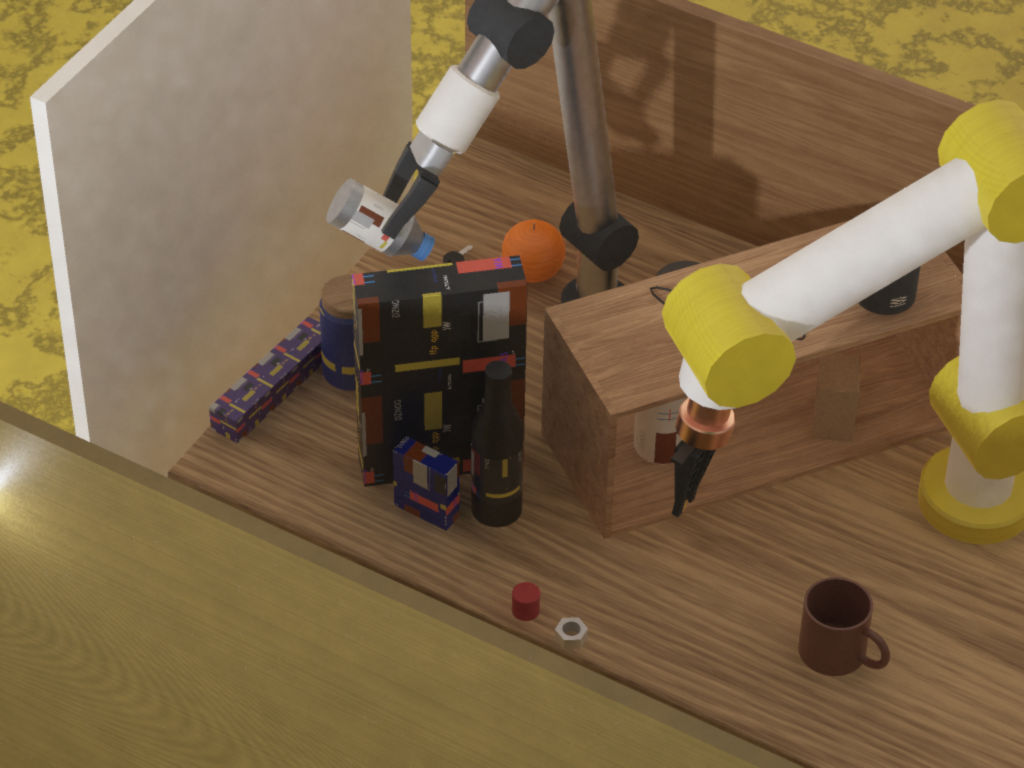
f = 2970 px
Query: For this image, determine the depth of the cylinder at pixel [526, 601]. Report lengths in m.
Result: That's 3.34m.
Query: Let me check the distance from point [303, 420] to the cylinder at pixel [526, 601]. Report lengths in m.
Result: roughly 0.41m
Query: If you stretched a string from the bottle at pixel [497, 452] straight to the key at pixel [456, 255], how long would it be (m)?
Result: About 0.48m.
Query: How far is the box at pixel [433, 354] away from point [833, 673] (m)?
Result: Roughly 0.57m in a straight line.
